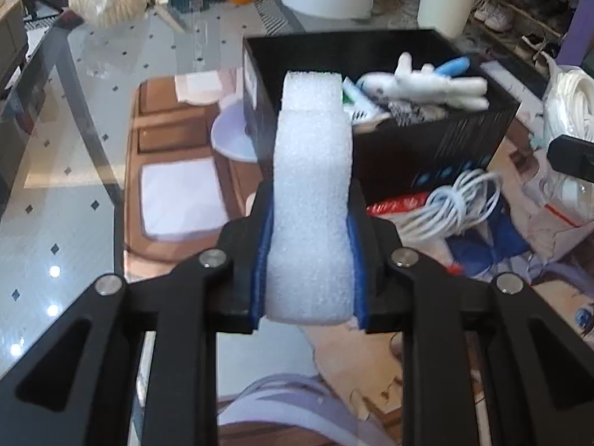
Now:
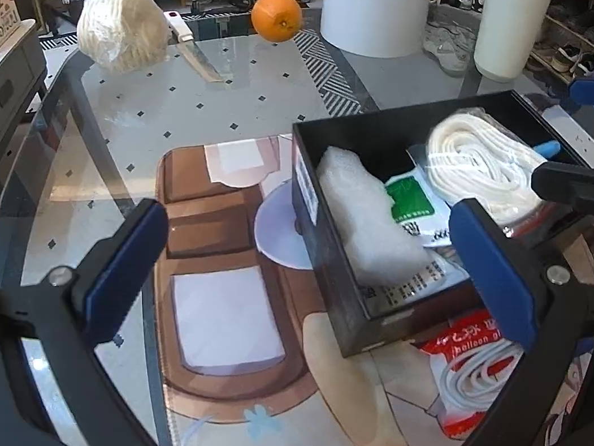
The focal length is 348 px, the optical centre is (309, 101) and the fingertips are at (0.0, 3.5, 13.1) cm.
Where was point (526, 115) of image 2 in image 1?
[445, 45]
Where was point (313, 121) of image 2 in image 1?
[260, 36]
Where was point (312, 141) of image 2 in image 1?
[259, 52]
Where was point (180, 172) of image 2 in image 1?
[153, 94]
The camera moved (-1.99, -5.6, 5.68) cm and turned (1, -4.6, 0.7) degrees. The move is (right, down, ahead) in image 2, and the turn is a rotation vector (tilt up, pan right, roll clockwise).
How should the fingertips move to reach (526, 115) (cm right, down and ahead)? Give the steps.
Same point in image 1: (445, 45)
Lens distortion: too large to triangulate
Estimated depth ≈ 22.3 cm
Right of the camera ≈ 16.1 cm
Down from the camera ≈ 1.0 cm
Offset = (right, down, depth) - fingertips = (16.1, 1.0, 22.3) - (0.0, 3.5, 13.1) = (16.1, -2.5, 9.2) cm
Between the fingers? no
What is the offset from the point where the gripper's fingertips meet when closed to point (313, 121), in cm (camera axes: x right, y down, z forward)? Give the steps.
Same point in image 1: (260, 36)
Lens distortion: small
With the camera's turn undone = (260, 36) rotated by (-1, 4.6, -0.7) degrees = (288, 43)
Shift in y = 43 - 121 = -78 px
Pixels from centre = 43 - 101 = -58 px
Depth = (focal length × move down - pixels from centre × move ahead) / shift = (348 × (-5.6) - (-58) × 5.68) / (-78) = (-1948.8 - (-329.44)) / (-78) = -1619.36 / (-78) = 20.8 cm
Right of the camera = (x - centre x) × depth / focal length = (313 - 309) × 20.8 / 348 = 0.2 cm
Down from the camera = (y - centre y) × depth / focal length = (121 - 101) × 20.8 / 348 = 1.2 cm
Offset = (right, down, depth) - fingertips = (0.2, 1.2, 20.8) - (0.0, 3.5, 13.1) = (0.2, -2.3, 7.7) cm
Between the fingers? no
